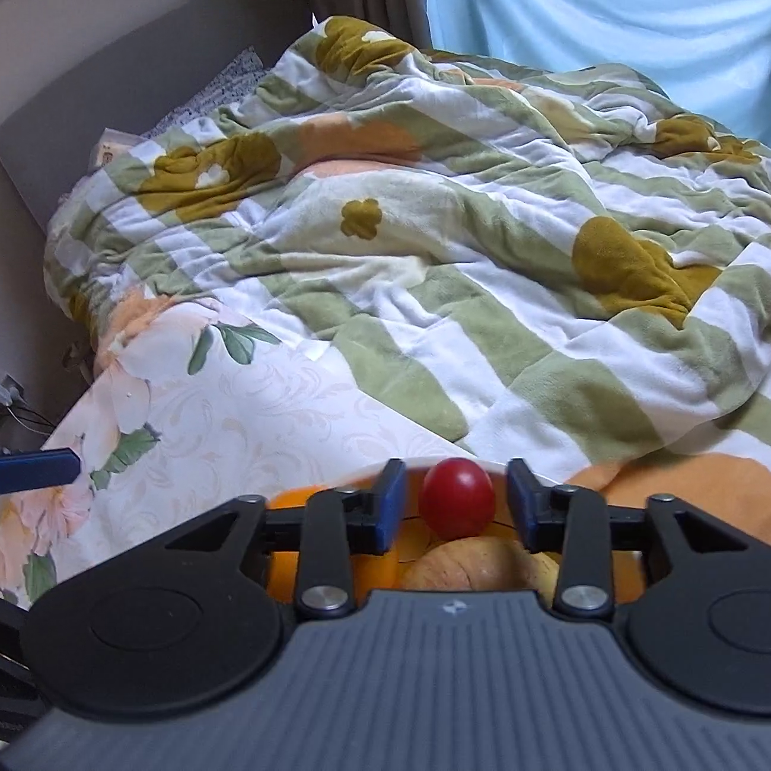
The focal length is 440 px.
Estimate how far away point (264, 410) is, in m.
0.240
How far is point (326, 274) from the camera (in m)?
0.565
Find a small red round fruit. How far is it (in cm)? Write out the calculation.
Location: (458, 499)
Edge pixels: (419, 499), (494, 499)
Span in the image = 494 - 419 = 75 px
Real span ~ 2.3 cm
Depth = focal length * real span / span in the image = 440 * 2.3 / 75 = 13.5 cm
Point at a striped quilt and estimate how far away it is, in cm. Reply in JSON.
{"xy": [566, 274], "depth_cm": 50.1}
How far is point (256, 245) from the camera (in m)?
0.602
